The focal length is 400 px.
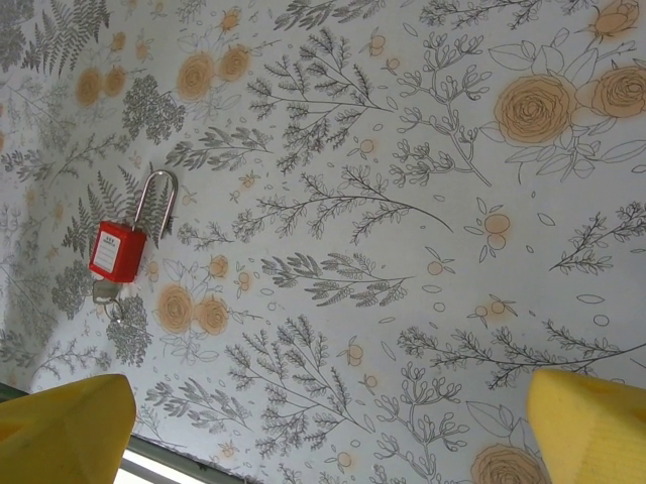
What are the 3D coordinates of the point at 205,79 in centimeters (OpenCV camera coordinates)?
(-10.0, -13.5, 32.4)

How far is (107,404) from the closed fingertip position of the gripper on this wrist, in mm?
49

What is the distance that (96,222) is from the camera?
1.235 feet

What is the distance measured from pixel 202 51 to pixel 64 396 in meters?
0.317

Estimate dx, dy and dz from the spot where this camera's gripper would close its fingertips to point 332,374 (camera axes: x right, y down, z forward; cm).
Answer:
(0.3, 5.1, 16.5)

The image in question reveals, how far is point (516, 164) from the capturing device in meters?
0.216

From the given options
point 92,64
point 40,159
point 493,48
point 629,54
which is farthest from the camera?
point 40,159

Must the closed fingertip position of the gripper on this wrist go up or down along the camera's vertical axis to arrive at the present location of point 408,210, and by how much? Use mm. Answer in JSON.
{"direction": "up", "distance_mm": 55}

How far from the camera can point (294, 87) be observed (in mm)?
285

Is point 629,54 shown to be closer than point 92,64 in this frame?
Yes

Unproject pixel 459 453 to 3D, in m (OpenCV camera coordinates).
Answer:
(0.076, 0.120, 0.220)

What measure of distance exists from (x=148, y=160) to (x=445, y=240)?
10.47 inches

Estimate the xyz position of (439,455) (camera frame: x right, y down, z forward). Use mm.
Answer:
(65, 123, 225)

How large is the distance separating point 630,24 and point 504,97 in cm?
6.4

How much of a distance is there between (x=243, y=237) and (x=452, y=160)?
0.157 m

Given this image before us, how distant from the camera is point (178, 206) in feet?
1.079

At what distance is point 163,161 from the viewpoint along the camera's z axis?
341mm

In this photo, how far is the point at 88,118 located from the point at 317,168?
273mm

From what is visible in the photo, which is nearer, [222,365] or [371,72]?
[371,72]

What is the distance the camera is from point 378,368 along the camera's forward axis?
0.802 feet

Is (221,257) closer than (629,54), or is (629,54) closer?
(629,54)

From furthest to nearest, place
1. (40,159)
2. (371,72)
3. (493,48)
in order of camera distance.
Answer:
(40,159)
(371,72)
(493,48)

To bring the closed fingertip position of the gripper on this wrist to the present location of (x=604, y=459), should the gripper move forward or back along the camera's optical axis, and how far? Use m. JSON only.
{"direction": "back", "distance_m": 0.023}

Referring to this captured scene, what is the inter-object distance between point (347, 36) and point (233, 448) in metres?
0.306

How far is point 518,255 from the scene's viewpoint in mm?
213

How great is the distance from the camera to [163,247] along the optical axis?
33.4cm

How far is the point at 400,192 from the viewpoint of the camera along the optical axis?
0.803ft
